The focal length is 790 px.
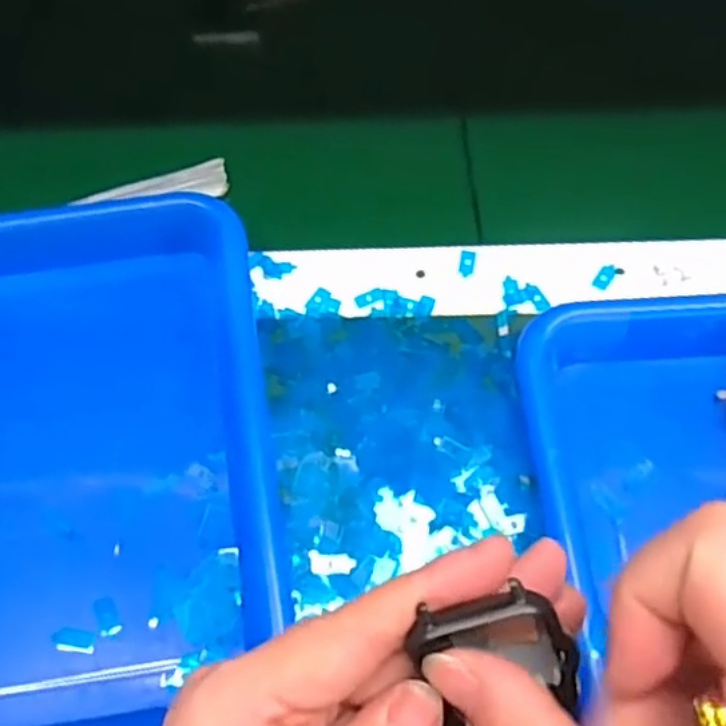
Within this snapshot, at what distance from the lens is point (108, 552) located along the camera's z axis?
12.79 inches

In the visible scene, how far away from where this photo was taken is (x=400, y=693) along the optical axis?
201 mm

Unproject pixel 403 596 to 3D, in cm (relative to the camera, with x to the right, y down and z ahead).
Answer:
(0.9, 5.7, 19.4)

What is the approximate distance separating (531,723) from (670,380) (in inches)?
8.71

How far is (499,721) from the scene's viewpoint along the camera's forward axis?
0.609ft

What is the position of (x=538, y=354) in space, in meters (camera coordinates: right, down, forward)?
(0.074, -0.004, 0.350)

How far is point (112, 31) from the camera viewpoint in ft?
2.978

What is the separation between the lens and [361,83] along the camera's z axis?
100.5cm

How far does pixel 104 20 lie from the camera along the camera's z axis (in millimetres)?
897

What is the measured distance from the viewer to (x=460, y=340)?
0.383 m

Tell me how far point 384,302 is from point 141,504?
5.90 inches

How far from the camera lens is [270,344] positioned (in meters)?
0.380

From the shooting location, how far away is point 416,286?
15.59 inches

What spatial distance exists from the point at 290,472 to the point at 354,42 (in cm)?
77.2

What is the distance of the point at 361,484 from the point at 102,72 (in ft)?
2.528

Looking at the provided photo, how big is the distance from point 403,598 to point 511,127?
1.395 ft

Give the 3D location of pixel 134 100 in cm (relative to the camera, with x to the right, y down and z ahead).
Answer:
(-28.6, -32.3, 95.9)
